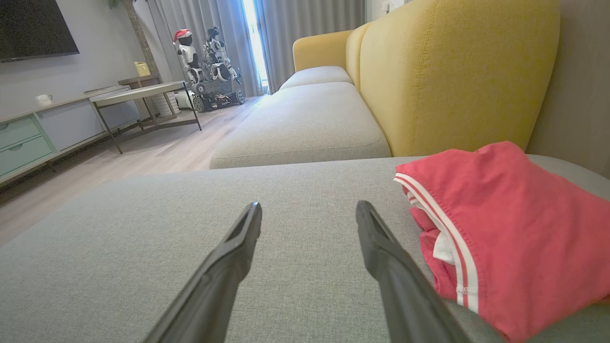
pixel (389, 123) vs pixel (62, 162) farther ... pixel (62, 162)
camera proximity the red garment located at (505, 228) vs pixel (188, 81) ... the red garment located at (505, 228)
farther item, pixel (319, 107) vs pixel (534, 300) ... pixel (319, 107)
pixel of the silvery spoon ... not found
